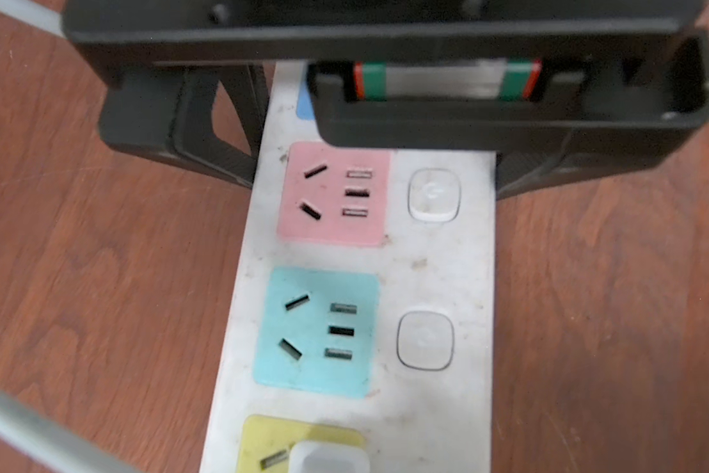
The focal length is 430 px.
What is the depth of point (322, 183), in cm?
13.3
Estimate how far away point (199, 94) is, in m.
0.107
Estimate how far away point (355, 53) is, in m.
0.071
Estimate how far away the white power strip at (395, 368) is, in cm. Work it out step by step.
Actual size ≈ 7.5 cm
Edge pixels: (220, 365), (492, 371)
Size in the image = √((492 - 220)² + (371 - 365)²) = 272 px
Distance from the camera = focal length × actual size / size in the image = 430 × 7.5 / 272 = 11.9 cm
